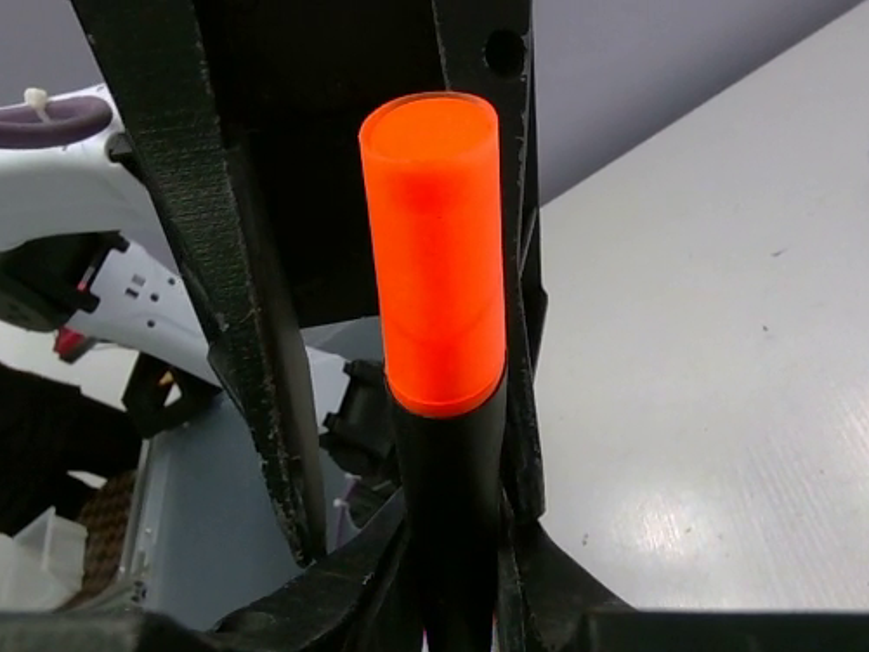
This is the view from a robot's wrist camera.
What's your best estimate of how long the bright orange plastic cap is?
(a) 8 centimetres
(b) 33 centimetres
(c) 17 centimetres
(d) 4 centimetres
(d)
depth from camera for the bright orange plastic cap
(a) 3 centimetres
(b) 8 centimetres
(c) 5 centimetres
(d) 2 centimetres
(b)
